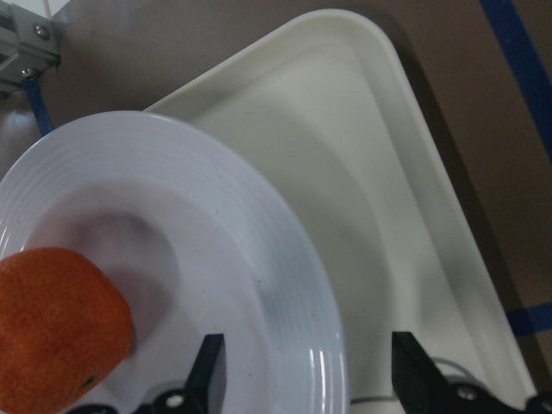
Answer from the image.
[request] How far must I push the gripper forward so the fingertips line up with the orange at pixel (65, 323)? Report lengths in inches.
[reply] Approximately 0.9 inches
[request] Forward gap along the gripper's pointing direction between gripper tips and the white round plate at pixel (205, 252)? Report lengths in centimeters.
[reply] Approximately 4.4 centimeters
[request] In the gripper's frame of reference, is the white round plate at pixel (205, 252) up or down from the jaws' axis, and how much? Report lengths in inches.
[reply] Up: 1.2 inches
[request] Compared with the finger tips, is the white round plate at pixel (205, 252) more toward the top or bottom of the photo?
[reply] Top
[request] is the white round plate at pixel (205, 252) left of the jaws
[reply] Yep
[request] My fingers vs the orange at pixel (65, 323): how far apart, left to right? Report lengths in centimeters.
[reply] Left: 10.9 centimeters
